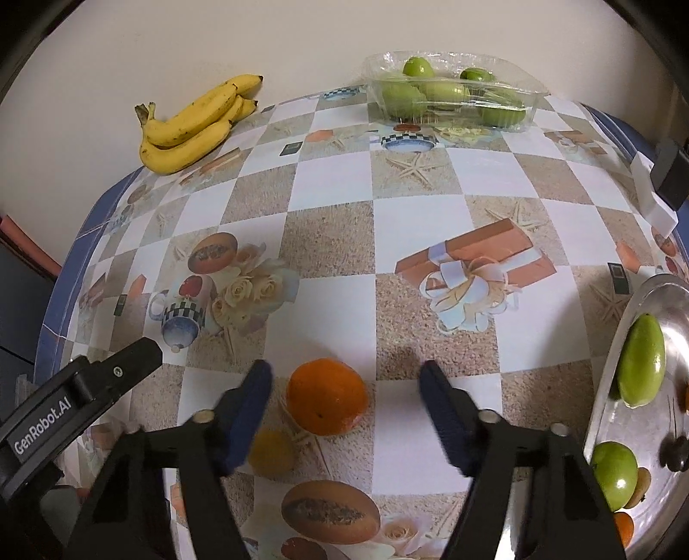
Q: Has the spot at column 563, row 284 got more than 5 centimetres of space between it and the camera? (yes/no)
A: yes
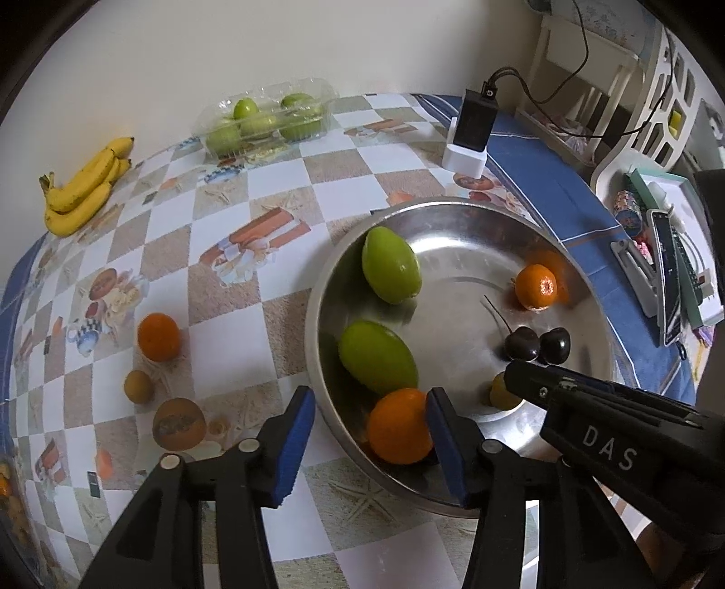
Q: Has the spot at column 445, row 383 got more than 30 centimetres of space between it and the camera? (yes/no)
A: no
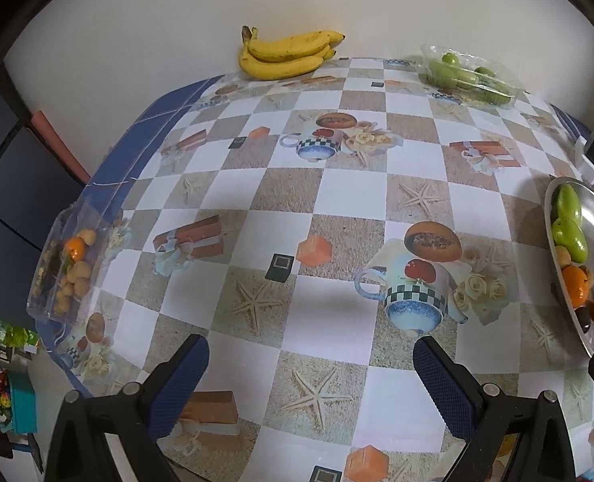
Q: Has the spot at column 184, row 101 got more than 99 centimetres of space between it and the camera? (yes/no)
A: no
